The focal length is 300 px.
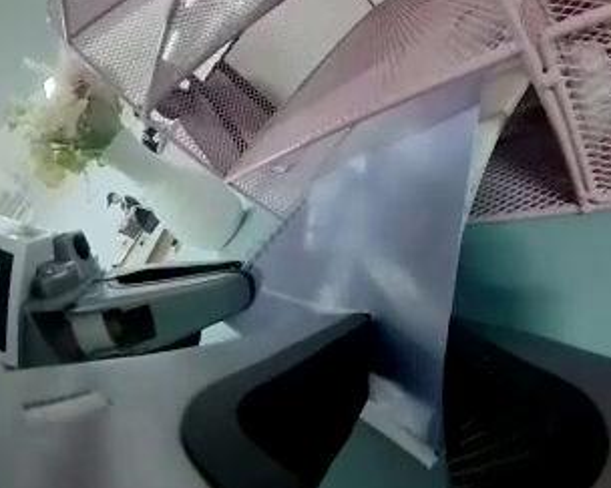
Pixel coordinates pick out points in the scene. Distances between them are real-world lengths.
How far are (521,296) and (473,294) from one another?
23 millimetres

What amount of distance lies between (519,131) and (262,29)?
83.4 cm

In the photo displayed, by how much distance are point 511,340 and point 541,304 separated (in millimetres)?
41

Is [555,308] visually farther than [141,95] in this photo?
No

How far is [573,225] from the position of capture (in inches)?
3.65

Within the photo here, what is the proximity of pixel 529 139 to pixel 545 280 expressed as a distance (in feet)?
0.26

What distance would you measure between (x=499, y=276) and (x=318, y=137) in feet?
0.34

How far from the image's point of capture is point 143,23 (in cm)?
20.1

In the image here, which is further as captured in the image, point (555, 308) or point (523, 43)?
point (555, 308)

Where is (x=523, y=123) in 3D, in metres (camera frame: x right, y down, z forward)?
(0.122, -0.065, 0.132)

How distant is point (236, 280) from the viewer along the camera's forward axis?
0.20 meters

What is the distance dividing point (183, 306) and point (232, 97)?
92.7cm

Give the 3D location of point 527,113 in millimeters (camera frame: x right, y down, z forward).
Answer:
(126, -72, 132)

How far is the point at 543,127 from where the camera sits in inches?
4.67

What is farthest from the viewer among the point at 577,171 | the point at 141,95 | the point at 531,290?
the point at 141,95

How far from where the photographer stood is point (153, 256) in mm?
1416

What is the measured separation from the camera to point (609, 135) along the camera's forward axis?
0.07 meters

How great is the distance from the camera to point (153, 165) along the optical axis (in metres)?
0.40

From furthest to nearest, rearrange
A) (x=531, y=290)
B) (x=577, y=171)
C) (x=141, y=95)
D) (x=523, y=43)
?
(x=141, y=95) > (x=531, y=290) > (x=577, y=171) > (x=523, y=43)

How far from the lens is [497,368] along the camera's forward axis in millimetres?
69

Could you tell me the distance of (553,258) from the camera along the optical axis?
97 millimetres

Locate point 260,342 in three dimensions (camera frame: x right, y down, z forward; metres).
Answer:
(-0.013, 0.028, 0.090)
